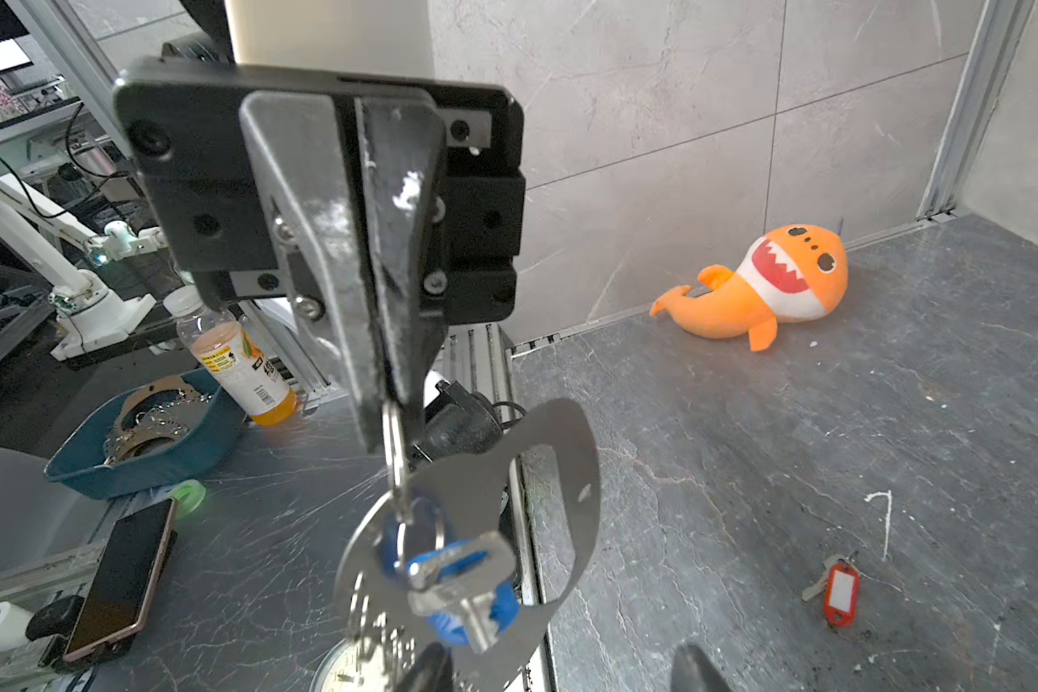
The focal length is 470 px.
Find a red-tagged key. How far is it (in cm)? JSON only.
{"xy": [845, 580], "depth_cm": 38.7}
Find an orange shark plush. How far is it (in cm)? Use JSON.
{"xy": [790, 280], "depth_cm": 55.0}
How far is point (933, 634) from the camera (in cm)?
35.3
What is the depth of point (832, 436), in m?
0.484
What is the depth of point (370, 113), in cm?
11.2
